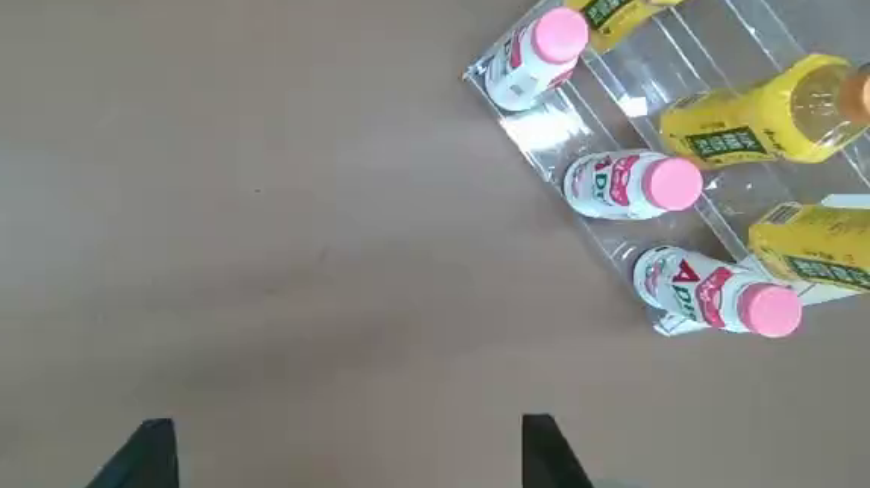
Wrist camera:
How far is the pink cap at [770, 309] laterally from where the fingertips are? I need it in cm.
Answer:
Right: 29.1 centimetres
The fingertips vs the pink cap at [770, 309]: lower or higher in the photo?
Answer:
Lower
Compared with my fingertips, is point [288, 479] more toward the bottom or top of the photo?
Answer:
Bottom
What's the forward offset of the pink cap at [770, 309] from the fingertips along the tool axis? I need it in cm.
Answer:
Roughly 27.1 centimetres
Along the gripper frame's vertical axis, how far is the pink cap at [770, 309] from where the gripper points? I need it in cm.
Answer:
Down: 4.7 centimetres
